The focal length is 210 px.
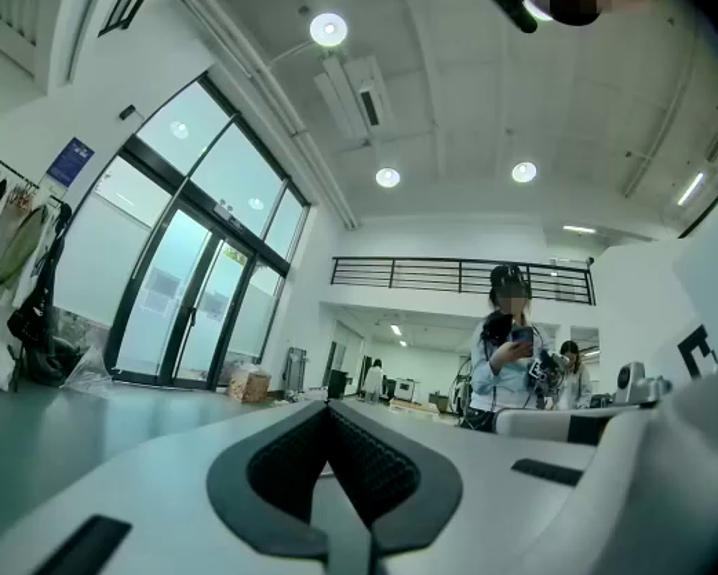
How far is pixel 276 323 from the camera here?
384.5 centimetres

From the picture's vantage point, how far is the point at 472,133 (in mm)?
3965

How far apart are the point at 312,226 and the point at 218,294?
2.65 m

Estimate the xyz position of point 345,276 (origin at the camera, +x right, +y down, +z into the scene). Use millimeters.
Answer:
(-351, -288, 5401)

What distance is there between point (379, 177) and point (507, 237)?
3.29 meters

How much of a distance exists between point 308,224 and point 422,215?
114.89 inches

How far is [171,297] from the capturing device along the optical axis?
6.725 ft

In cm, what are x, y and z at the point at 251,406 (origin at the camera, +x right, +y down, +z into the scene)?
(-156.6, 178.6, 258.8)

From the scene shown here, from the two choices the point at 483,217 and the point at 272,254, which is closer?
the point at 272,254

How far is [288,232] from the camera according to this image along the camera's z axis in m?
4.39

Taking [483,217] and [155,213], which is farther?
[483,217]

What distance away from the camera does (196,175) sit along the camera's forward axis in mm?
2226

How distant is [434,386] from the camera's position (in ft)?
23.89

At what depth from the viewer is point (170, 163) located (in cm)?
180.7

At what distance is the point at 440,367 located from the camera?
755.3 centimetres

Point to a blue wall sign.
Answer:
(70,162)

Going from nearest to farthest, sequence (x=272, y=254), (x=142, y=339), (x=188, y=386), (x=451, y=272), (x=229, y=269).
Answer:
(x=142, y=339)
(x=188, y=386)
(x=229, y=269)
(x=272, y=254)
(x=451, y=272)

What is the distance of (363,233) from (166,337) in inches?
201.35
